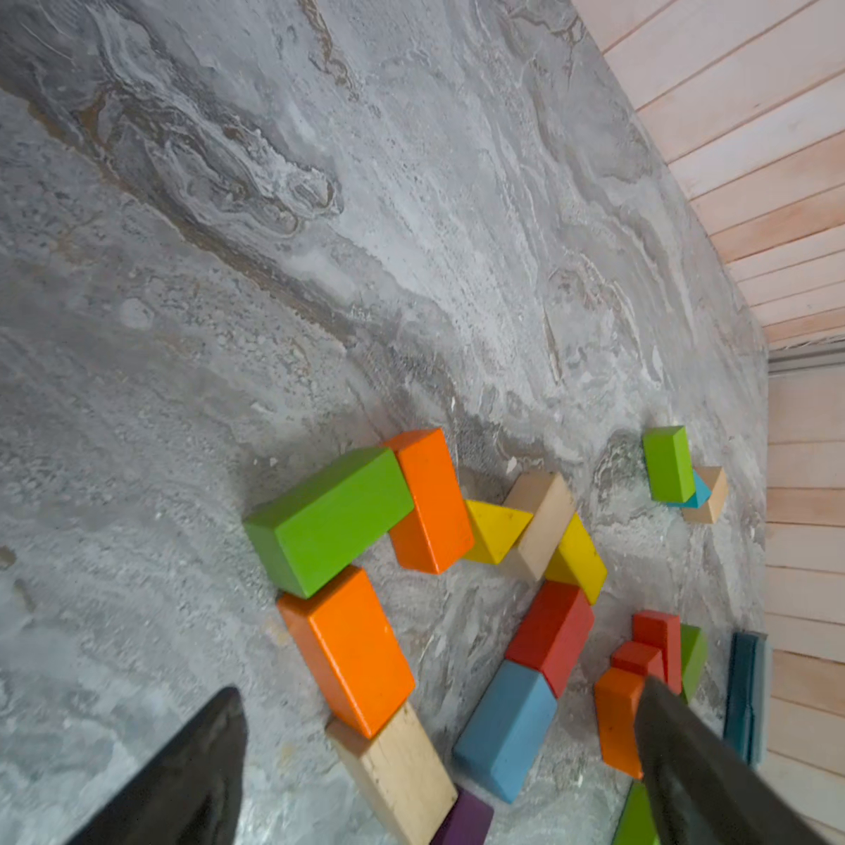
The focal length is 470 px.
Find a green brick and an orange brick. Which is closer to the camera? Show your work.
Green brick: at (690, 635), depth ≈ 43.1 cm
Orange brick: at (338, 626), depth ≈ 18.0 cm
Comparison: 18.0 < 43.1
Answer: orange brick
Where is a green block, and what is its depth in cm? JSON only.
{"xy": [315, 529], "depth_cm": 17.5}
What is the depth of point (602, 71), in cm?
41.3
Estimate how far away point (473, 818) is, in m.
0.225
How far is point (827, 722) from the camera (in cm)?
67.3
